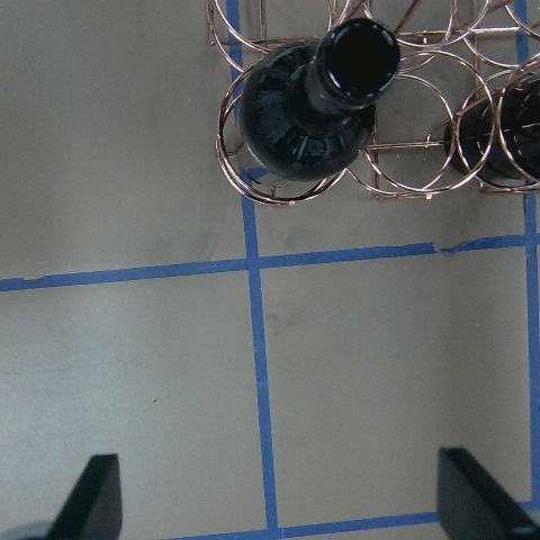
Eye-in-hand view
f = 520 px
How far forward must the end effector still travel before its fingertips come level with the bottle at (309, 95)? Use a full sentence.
The approach depth from the fingertips to the bottle at (309, 95) is about 0.06 m.
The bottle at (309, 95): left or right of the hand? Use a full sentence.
The bottle at (309, 95) is positioned to the gripper's right.
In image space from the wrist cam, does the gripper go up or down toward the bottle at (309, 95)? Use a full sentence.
Judging by the wrist camera, the tool tip reaches alignment with the bottle at (309, 95) by moving up.
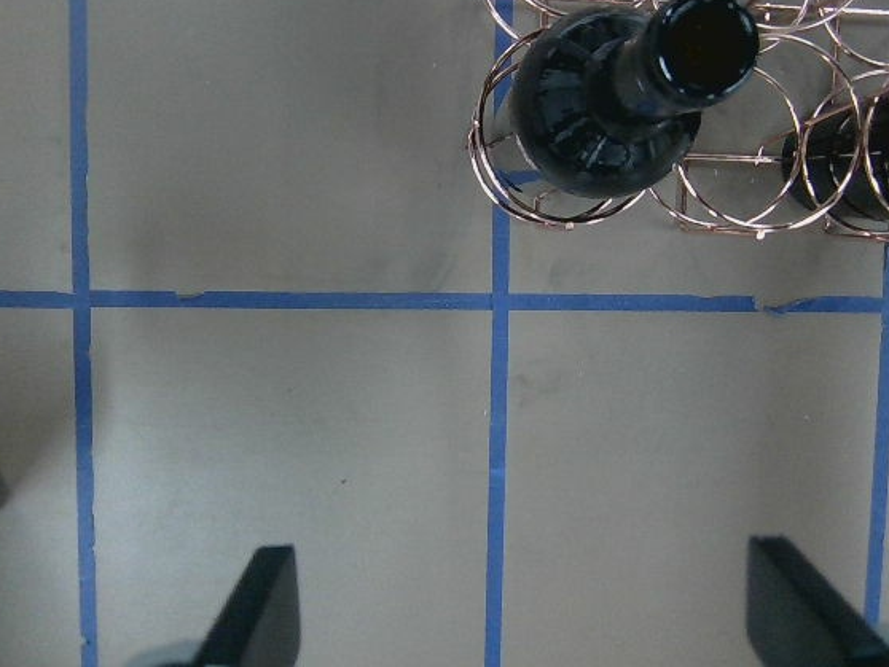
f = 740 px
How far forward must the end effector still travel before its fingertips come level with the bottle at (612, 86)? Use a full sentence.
The approach depth from the fingertips to the bottle at (612, 86) is about 0.07 m.
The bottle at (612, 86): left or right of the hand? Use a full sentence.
The bottle at (612, 86) is positioned to the gripper's right.
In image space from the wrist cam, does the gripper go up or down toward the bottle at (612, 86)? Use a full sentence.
Judging by the wrist camera, the tool tip reaches alignment with the bottle at (612, 86) by moving up.
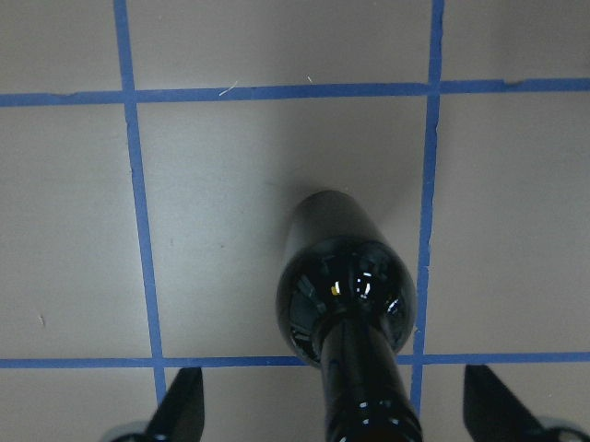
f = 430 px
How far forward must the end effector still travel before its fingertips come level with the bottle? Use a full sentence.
The approach depth from the fingertips to the bottle is about 0.04 m.
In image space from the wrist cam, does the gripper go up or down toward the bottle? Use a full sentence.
Judging by the wrist camera, the tool tip reaches alignment with the bottle by moving up.
